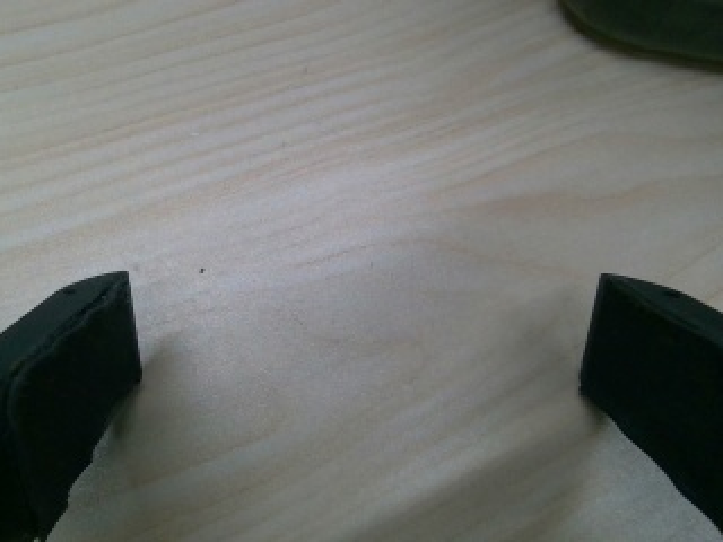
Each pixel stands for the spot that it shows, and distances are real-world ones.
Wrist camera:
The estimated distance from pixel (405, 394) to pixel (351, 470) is 0.7 in.
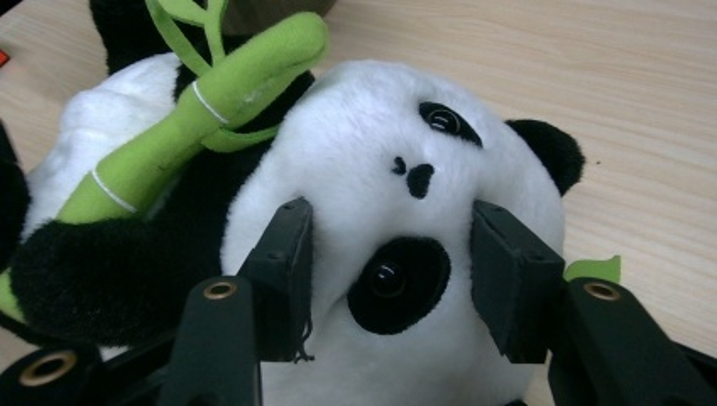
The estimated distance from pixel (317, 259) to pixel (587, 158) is 7.1 in.
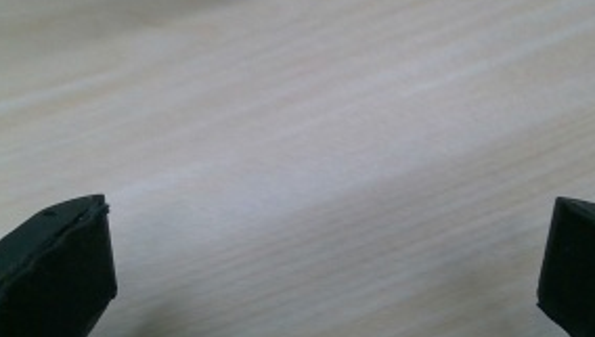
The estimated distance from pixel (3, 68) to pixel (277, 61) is 3.4 in.
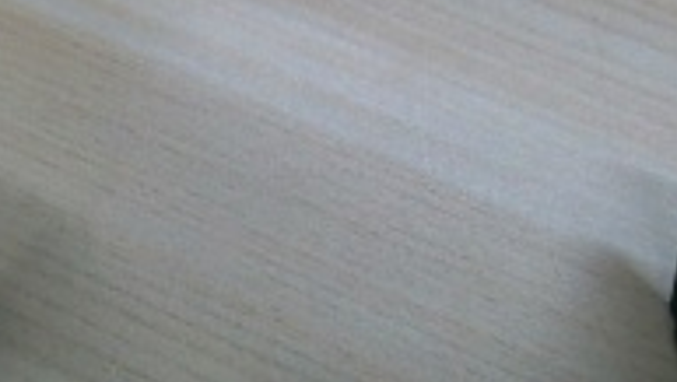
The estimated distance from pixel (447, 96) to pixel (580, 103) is 0.8 in.
